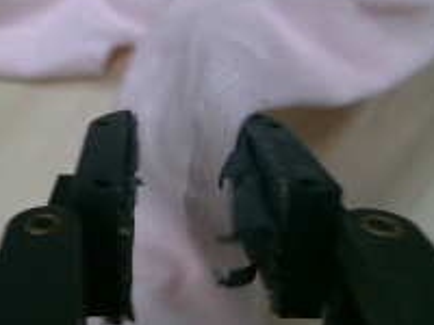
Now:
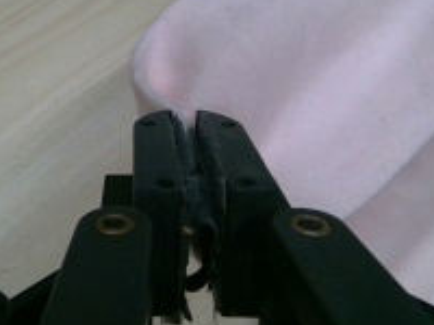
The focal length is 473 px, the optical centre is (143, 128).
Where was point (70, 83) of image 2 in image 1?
out of view
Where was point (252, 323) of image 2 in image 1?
hidden
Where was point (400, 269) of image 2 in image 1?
hidden
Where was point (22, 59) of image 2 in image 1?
out of view
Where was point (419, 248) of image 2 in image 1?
hidden
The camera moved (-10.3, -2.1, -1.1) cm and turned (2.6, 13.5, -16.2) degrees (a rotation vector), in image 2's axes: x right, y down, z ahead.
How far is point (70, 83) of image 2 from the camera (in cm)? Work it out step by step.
Same point in image 1: out of view, so can't triangulate
Estimated depth ≈ 20.1 cm
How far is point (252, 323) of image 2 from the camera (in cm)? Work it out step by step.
Same point in image 1: hidden, so can't triangulate
Estimated depth ≈ 16.3 cm
